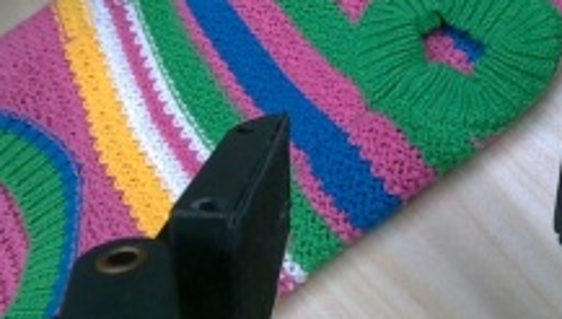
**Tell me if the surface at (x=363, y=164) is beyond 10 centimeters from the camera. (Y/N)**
Y

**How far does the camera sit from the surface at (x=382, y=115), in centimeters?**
16.8 centimeters

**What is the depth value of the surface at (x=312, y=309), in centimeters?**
16.7 centimeters

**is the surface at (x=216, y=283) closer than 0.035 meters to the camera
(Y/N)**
N

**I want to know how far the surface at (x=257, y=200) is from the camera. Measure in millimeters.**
80 millimeters

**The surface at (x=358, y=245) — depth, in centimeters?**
16.9 centimeters

